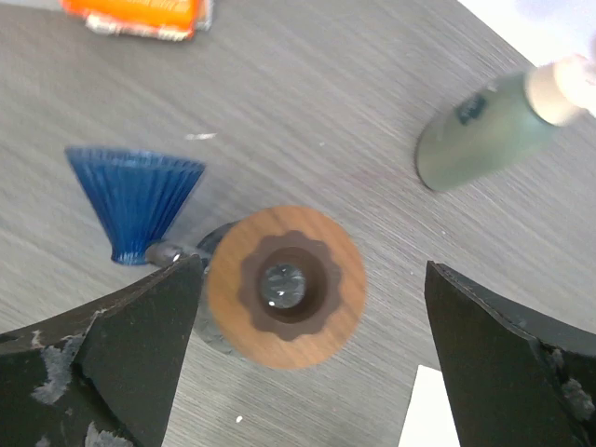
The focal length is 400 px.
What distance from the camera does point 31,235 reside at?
1.028 feet

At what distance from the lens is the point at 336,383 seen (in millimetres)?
354

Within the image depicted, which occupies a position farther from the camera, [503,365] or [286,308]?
[286,308]

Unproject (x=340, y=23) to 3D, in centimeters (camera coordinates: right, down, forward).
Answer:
(4.5, -21.1, 42.3)

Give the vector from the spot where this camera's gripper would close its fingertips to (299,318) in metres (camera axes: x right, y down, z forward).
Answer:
(-0.004, 0.042, 0.101)

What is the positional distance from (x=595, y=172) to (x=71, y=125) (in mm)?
582

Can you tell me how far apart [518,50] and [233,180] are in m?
0.40

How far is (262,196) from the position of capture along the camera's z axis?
0.37 m

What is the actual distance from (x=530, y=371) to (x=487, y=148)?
286mm

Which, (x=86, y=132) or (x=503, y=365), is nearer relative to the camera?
(x=503, y=365)

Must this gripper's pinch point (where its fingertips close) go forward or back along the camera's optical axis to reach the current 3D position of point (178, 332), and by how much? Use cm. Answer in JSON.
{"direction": "back", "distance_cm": 2.0}

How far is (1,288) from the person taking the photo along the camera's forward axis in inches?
11.90

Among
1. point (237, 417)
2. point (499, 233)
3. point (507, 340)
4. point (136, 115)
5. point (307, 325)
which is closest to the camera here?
point (507, 340)

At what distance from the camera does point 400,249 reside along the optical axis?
395 mm

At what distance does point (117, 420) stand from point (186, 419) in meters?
0.26

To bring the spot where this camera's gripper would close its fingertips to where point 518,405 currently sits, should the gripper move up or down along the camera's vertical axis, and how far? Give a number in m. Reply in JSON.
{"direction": "down", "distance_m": 0.020}

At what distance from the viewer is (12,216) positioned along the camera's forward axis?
312 mm

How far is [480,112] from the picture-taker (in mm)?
322

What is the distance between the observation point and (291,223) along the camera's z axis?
0.26 m

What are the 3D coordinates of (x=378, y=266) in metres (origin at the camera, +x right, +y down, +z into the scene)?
(0.078, 0.042, 0.385)

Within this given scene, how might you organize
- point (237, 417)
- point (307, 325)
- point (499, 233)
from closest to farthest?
1. point (307, 325)
2. point (237, 417)
3. point (499, 233)

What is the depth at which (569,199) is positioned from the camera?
18.38 inches

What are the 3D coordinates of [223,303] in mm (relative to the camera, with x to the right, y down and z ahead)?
(-43, 46, 237)

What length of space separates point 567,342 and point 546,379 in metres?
0.01

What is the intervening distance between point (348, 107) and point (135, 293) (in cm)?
34.2

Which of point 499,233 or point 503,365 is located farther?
point 499,233

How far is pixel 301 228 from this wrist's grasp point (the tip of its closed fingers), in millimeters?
108
